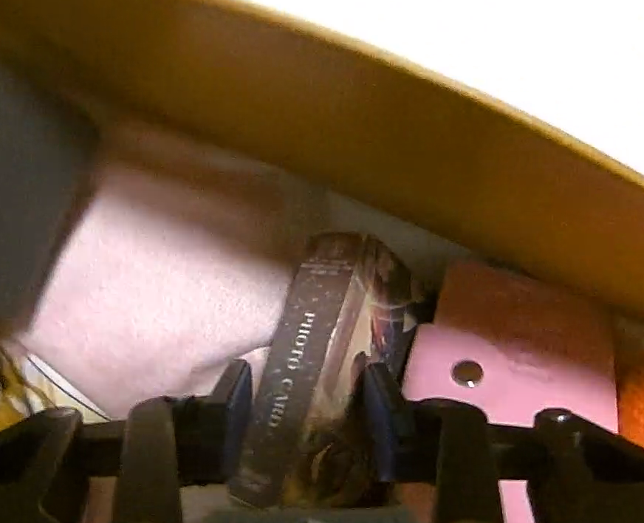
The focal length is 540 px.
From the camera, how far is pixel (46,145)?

The depth of pixel (46,145) is 141 mm.

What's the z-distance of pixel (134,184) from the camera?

Pixel (134,184) has a depth from the camera of 181 mm.

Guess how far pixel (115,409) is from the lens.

In camera coordinates, pixel (115,409) has a depth of 176 mm.

